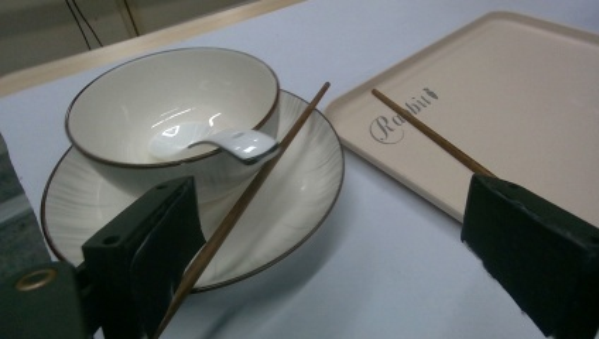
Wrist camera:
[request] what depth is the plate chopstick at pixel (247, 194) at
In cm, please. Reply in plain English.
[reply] The plate chopstick at pixel (247, 194) has a depth from the camera of 17.1cm.
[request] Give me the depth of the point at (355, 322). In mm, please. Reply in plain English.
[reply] Measured from the camera, the point at (355, 322) is 160mm away.
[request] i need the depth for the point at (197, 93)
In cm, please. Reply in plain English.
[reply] The point at (197, 93) lies at roughly 21.9cm from the camera.
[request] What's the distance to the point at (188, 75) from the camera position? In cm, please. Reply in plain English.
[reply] The point at (188, 75) lies at roughly 21.6cm from the camera.
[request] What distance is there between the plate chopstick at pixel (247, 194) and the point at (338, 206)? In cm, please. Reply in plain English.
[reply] The segment joining the plate chopstick at pixel (247, 194) and the point at (338, 206) has a length of 6.9cm.
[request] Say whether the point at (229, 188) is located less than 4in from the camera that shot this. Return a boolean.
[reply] False
